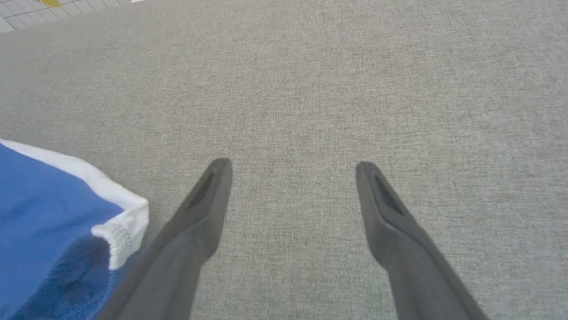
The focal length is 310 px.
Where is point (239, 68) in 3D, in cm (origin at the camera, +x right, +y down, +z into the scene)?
(-3.4, -7.1, 24.2)

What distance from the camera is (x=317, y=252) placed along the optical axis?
0.164 meters

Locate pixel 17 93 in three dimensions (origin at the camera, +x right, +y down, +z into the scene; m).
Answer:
(-0.267, -0.066, 0.305)

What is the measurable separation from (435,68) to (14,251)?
28.1 centimetres

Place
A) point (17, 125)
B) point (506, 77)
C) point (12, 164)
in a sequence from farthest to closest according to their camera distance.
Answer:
point (17, 125) → point (12, 164) → point (506, 77)

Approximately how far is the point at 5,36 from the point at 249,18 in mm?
383

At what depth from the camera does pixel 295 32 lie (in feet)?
0.823

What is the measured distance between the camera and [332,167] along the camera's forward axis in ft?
0.599

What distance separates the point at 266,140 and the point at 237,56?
0.090 meters

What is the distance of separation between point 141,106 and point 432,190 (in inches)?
8.44

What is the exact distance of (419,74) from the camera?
20.0 centimetres

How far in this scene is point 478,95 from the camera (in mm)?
184

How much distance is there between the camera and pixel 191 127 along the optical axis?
0.222 meters

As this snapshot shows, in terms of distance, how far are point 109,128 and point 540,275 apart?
0.280 metres

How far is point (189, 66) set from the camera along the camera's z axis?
0.258 metres

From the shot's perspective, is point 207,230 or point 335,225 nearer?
point 207,230

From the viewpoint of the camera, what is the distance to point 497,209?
15.4 cm

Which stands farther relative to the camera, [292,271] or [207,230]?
[292,271]

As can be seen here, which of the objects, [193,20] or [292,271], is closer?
[292,271]

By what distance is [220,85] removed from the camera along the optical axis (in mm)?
237

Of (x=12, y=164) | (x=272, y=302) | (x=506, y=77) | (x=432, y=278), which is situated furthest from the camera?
(x=12, y=164)

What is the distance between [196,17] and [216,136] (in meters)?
0.158

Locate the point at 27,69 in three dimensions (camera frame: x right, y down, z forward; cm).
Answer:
(-27.8, -9.7, 32.8)
